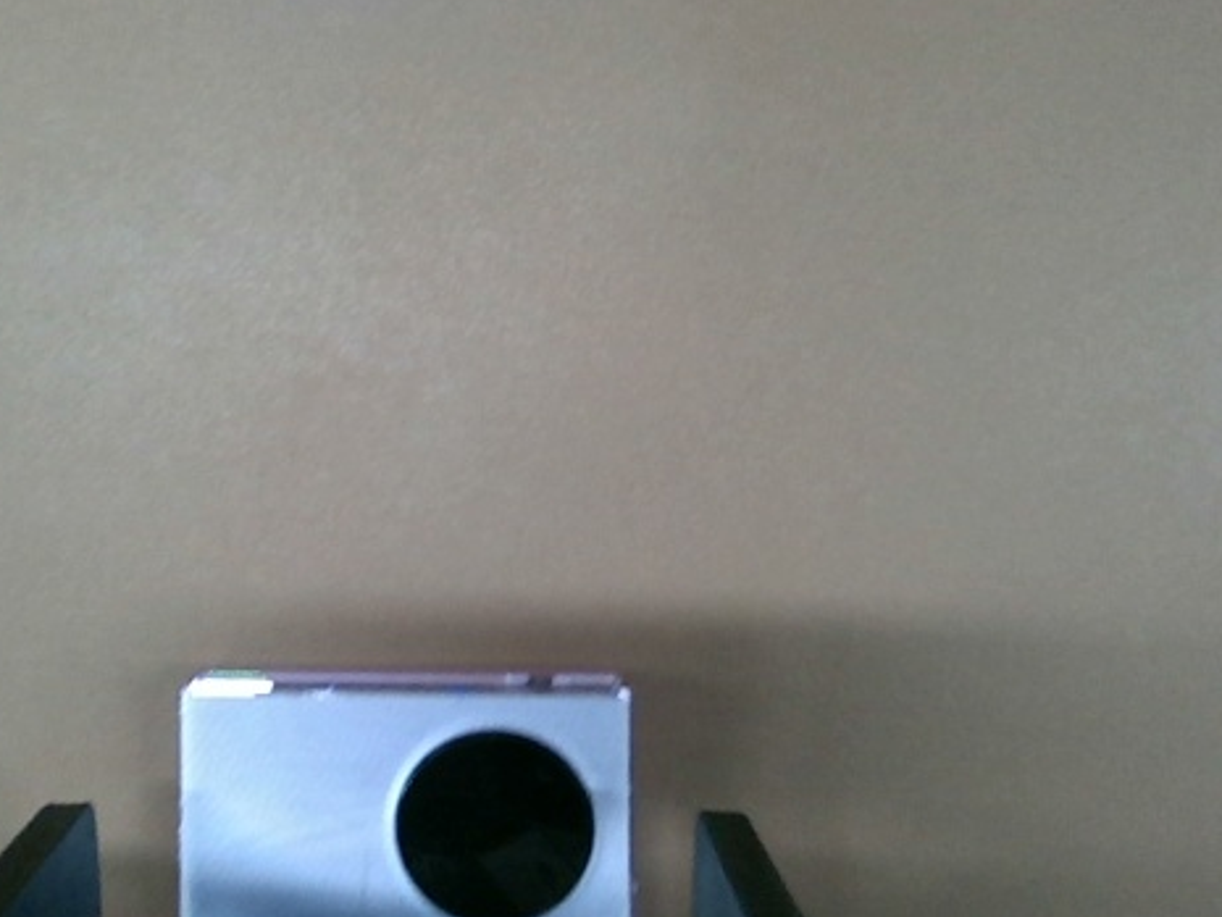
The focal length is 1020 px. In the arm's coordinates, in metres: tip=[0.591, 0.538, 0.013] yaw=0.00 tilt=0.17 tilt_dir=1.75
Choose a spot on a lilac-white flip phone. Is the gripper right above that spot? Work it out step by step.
Lilac-white flip phone: pixel (285, 886)
Going straight down, the gripper lands at: (404, 836)
Error right in the picture ≈ -0.017 m
Error up in the picture ≈ -0.003 m
Picture right, in the arm's axes = (cos(yaw), sin(yaw)) = (cos(0.00), sin(0.00)) = (1.000, 0.000)
Picture up, in the arm's axes = (-sin(yaw), cos(yaw)) = (0.000, 1.000)
Move = error right × picture right + error up × picture up = -0.017 × (1.000, 0.000) + (-0.003) × (0.000, 1.000) = (-0.017, -0.003) m
Target = tip + move = (0.591, 0.538) + (-0.017, -0.003) = (0.574, 0.535) m
Distance to move = √((-0.017)² + (-0.003)²) = 0.017 m
Lined up (within 0.02 m)? 0.017 < 0.02, so yes
